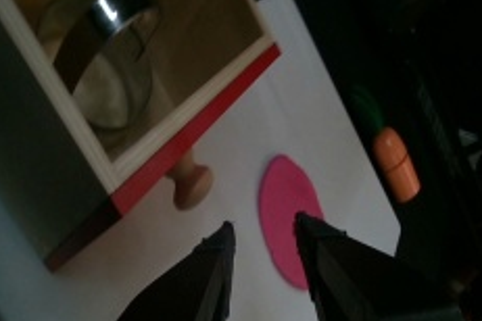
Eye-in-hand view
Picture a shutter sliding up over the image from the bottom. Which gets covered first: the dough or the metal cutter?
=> The dough
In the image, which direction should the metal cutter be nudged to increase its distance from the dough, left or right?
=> Left
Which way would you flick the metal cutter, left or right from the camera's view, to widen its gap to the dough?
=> Left
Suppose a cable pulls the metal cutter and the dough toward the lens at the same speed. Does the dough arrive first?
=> No
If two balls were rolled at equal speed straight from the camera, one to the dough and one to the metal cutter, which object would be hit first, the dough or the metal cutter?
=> The metal cutter
